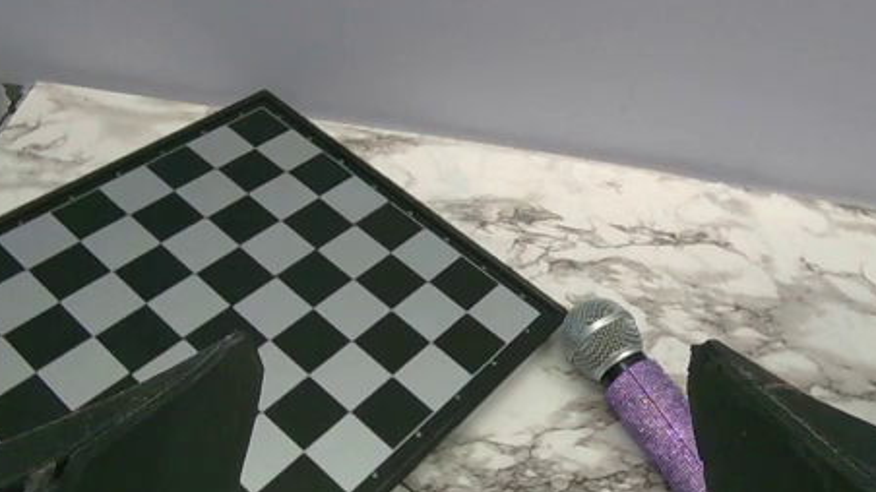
### How far away along the pointing direction is the checkerboard at (210, 246) from the gripper fingertips?
25.4cm

### does the purple microphone at (644, 394) fall within 20cm of gripper tips
(yes/no)
no

### Determine whether the checkerboard at (210, 246) is positioned to the right of the gripper in the frame. (yes/no)
no

